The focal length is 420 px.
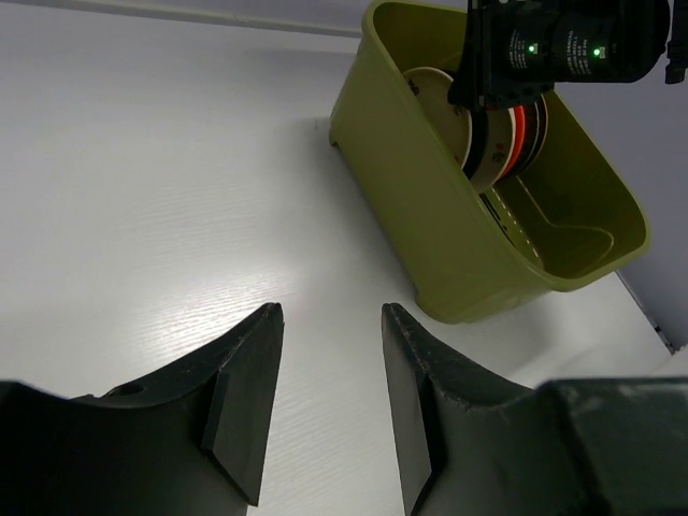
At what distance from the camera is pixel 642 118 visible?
69.2cm

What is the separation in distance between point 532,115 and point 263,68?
36.0 centimetres

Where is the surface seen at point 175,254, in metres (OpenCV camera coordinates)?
(-0.163, -0.010, 0.399)

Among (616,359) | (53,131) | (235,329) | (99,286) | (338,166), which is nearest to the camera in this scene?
(235,329)

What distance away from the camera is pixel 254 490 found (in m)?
0.107

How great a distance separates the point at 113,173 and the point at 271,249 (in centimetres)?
17.1

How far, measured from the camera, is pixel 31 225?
357 mm

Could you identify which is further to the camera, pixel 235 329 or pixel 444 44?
pixel 444 44

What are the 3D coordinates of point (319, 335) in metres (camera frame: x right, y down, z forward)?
(-0.027, 0.072, 0.423)

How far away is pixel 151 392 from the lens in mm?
70

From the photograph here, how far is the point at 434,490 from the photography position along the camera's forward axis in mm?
73

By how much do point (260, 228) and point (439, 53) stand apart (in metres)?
0.372

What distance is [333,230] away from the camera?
494mm

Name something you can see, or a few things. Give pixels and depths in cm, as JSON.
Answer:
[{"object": "table", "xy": [332, 312], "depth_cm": 44.2}]

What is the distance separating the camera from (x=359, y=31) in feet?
2.426

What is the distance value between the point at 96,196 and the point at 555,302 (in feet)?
1.948

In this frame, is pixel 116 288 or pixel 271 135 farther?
pixel 271 135

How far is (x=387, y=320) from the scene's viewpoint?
0.129 m
